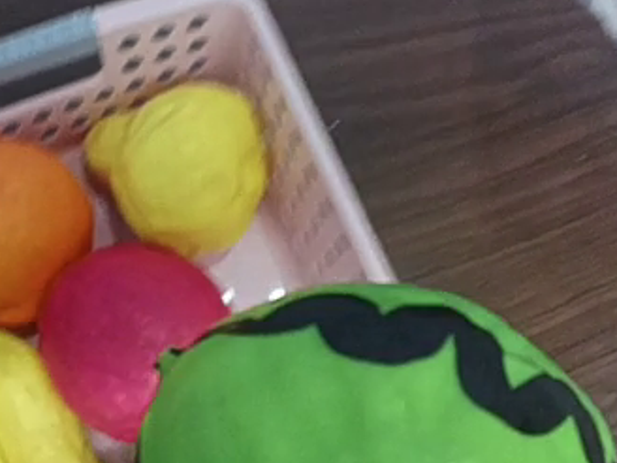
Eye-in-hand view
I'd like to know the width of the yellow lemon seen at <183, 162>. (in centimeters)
Maybe 6.4 centimeters.
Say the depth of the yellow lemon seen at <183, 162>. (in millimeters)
It's roughly 233 millimeters from the lens.
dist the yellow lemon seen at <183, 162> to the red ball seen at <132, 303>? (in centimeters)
About 5.8 centimeters.
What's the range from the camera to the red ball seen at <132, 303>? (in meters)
Somewhere near 0.208 meters.
